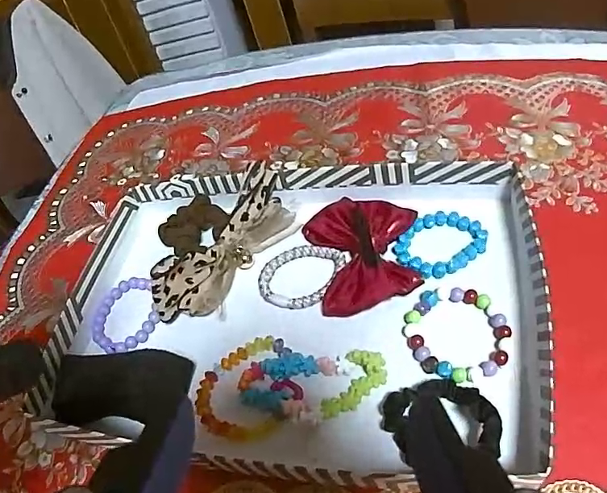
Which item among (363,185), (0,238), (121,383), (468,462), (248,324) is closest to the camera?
(468,462)

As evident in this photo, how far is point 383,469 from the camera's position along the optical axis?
25.0cm

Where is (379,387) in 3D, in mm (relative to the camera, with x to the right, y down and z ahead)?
(46, 84, 285)

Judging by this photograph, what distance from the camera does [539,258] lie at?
279mm

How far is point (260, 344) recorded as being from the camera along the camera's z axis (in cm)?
32.4

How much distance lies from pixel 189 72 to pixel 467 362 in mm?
572

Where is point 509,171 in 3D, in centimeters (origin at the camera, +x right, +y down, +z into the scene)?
(15.3, -5.7, 34.3)

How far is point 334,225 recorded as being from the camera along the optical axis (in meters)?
0.369

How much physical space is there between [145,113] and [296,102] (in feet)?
0.715

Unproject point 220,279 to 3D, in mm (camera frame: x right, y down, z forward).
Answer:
(-61, 24, 360)

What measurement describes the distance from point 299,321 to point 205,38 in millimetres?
1043

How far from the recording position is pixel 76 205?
51.0cm

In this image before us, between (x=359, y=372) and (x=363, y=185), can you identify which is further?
(x=363, y=185)

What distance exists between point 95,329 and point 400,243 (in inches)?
9.69

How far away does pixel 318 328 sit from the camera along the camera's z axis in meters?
0.325

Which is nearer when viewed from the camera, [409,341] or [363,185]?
[409,341]

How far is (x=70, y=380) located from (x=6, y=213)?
3.598ft

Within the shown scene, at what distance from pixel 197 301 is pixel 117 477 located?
10.28 inches

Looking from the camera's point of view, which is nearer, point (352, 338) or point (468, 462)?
point (468, 462)

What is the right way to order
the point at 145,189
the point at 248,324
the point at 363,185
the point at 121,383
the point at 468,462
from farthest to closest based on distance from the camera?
the point at 145,189, the point at 363,185, the point at 248,324, the point at 121,383, the point at 468,462

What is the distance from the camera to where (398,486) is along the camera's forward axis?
24.1cm

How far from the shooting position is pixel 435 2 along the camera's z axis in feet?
2.992

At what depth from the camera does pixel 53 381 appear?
32.1 cm
